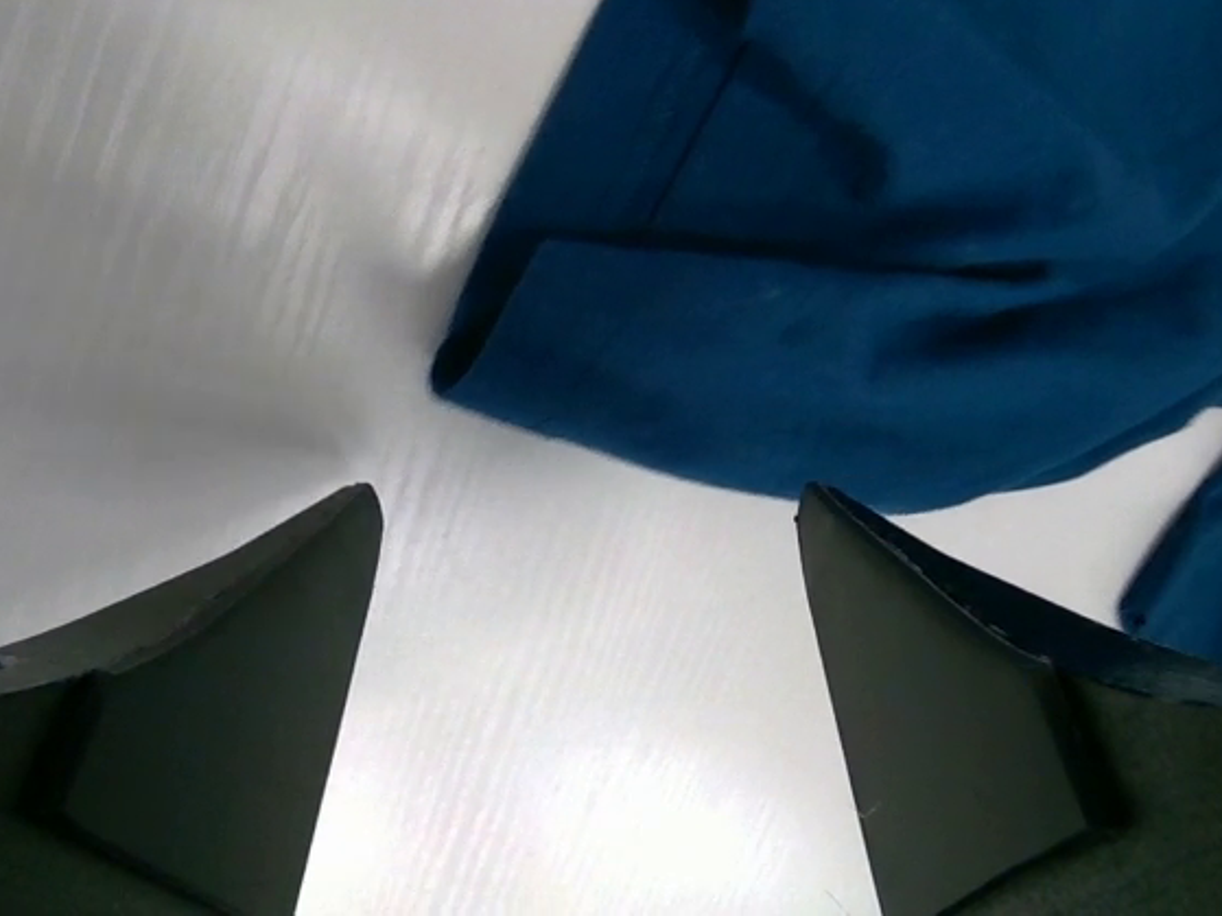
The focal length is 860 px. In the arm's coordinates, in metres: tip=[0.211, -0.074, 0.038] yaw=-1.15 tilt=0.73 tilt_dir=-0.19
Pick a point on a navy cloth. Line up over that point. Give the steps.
Navy cloth: at (893, 206)
Where the gripper would land: (523, 452)
Gap right in the picture ≈ 0.082 m
Gap up in the picture ≈ 0.046 m
Picture right, in the arm's axes = (cos(yaw), sin(yaw)) = (cos(-1.15), sin(-1.15)) = (0.408, -0.913)
Picture up, in the arm's axes = (-sin(yaw), cos(yaw)) = (0.913, 0.408)
Move = gap right * picture right + gap up * picture up = 0.082 * (0.408, -0.913) + 0.046 * (0.913, 0.408) = (0.075, -0.056) m
Target = tip + move = (0.211, -0.074) + (0.075, -0.056) = (0.286, -0.130) m
Distance to move = sqrt(0.075^2 + (-0.056)^2) = 0.094 m
Lined up to begin with (within 0.02 m)? 0.094 >= 0.02, so no
